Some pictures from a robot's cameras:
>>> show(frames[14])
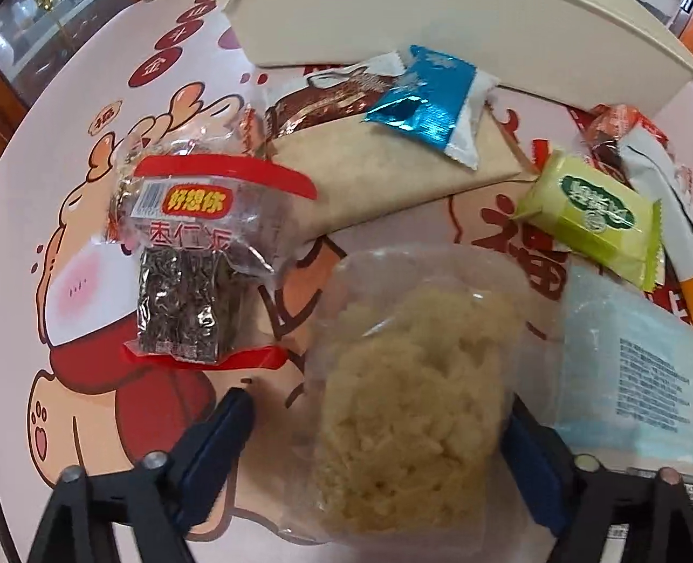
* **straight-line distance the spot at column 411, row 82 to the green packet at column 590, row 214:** 3.6in
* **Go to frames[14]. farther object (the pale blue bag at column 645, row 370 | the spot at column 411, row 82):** the spot at column 411, row 82
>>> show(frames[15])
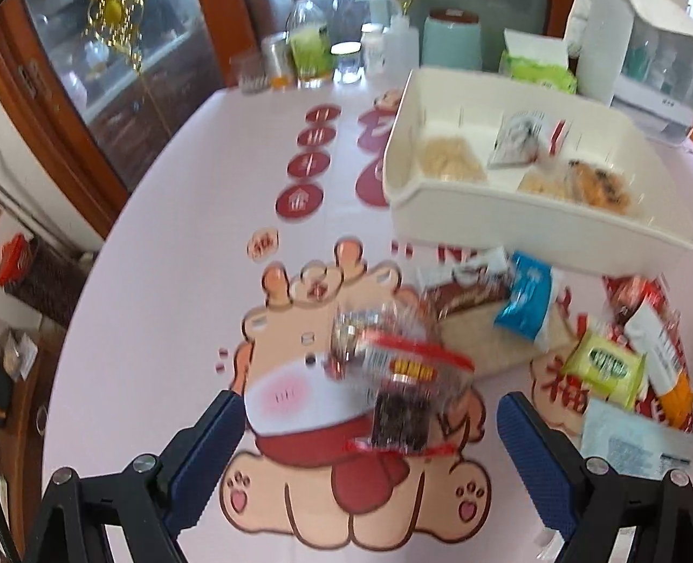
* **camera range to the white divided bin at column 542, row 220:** 9.0in
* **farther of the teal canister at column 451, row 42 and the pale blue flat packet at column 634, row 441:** the teal canister
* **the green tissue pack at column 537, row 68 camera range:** 16.2in
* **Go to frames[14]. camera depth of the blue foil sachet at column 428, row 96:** 4.6in
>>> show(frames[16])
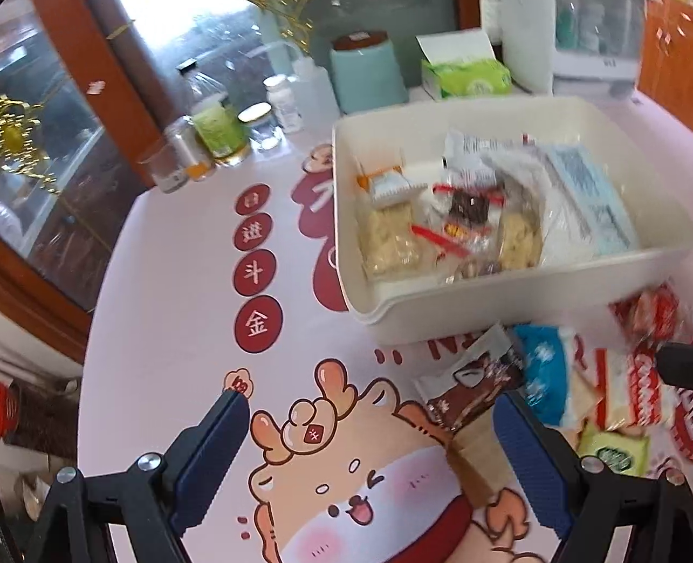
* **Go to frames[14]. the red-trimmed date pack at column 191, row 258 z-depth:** 4.2in
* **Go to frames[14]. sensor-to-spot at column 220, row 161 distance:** 4.4in
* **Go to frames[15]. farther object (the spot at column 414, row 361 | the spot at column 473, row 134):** the spot at column 473, row 134
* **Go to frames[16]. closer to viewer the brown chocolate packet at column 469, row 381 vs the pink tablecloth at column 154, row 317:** the brown chocolate packet
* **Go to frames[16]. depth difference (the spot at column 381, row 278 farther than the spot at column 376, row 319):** 3.2in
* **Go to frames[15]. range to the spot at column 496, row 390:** 8.9in
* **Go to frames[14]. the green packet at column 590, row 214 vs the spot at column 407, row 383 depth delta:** 0.8in
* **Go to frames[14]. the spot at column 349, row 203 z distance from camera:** 5.1in
